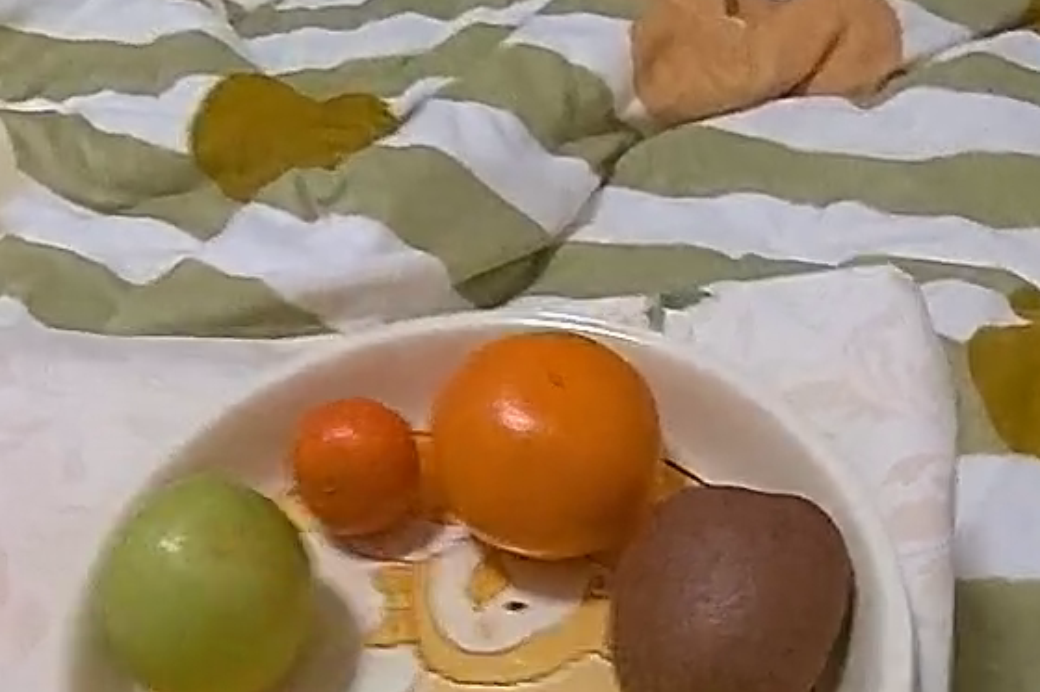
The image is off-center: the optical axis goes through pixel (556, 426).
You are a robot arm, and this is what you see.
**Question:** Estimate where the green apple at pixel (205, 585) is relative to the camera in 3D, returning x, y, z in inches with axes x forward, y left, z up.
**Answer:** 9.6, 3.1, -1.2

